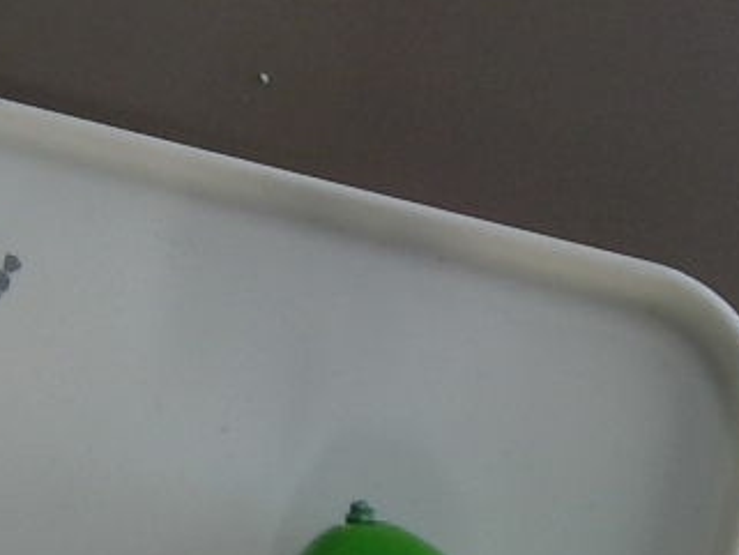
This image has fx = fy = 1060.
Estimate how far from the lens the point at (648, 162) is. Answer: 25.1cm
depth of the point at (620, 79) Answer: 25.5cm
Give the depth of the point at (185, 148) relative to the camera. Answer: 27.3cm
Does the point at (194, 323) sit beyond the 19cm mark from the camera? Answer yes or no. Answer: yes
